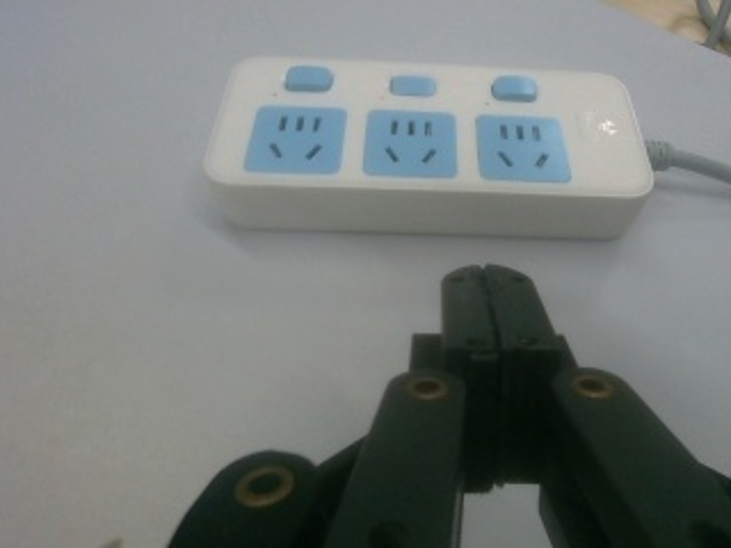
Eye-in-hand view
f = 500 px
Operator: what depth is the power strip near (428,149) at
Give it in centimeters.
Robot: 18.6 cm
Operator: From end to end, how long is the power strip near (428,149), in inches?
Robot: 6.5 in
